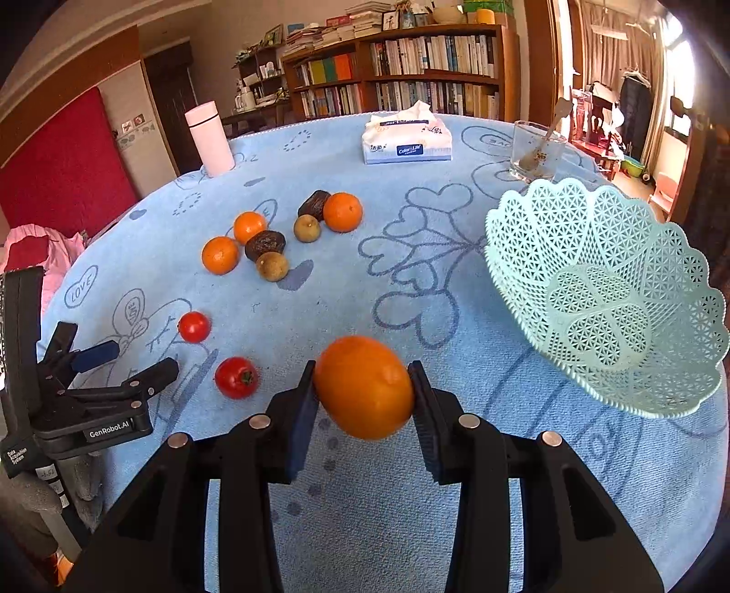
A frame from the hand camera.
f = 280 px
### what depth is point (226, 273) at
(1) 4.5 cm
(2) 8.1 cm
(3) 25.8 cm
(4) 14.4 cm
3

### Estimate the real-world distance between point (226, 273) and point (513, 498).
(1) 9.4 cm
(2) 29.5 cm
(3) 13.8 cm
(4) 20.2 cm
2

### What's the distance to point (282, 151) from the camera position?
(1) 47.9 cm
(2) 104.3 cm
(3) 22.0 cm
1

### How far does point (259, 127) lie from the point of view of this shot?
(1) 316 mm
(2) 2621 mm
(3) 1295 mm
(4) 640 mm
2

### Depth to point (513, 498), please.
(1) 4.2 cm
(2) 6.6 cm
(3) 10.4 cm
3

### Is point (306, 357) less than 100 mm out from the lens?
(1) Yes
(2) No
2

